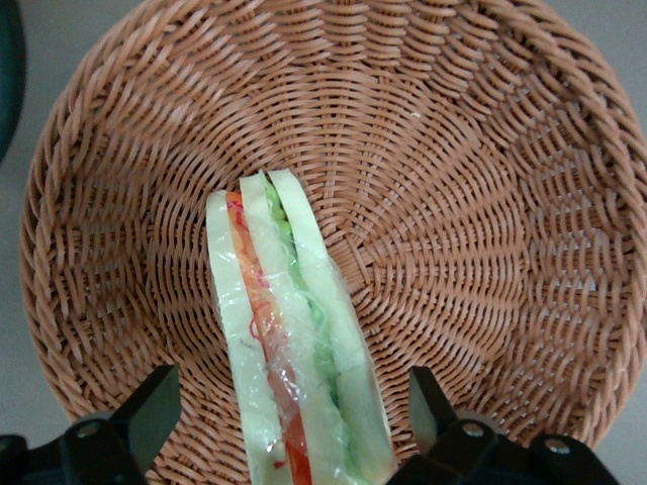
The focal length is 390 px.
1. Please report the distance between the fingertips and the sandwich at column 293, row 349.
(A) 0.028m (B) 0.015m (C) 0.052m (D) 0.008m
(A) 0.028m
